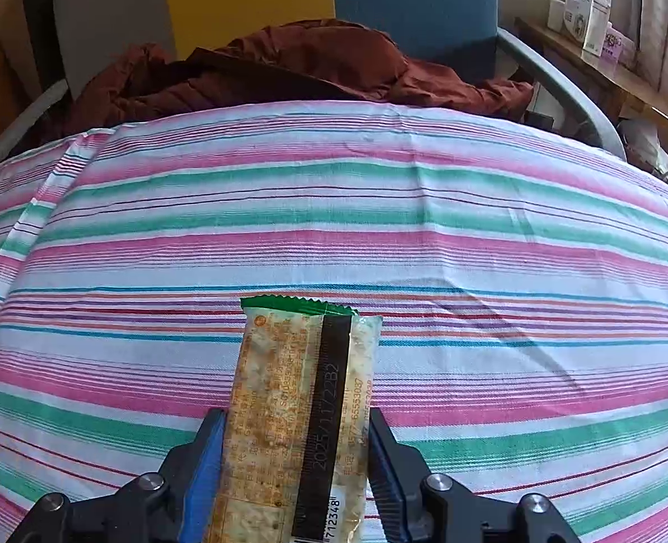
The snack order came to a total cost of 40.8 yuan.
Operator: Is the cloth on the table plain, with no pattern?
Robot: No, it is covered in colourful stripes.
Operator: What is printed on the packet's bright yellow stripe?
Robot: The stripe with the printed date is black, not yellow.
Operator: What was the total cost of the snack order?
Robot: The snack order cost 40.8 yuan in total.
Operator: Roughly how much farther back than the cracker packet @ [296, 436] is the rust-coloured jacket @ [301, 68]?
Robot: It's 263 mm deeper.
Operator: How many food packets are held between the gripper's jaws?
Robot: Just one
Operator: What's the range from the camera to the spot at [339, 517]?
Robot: 85 mm from the camera.
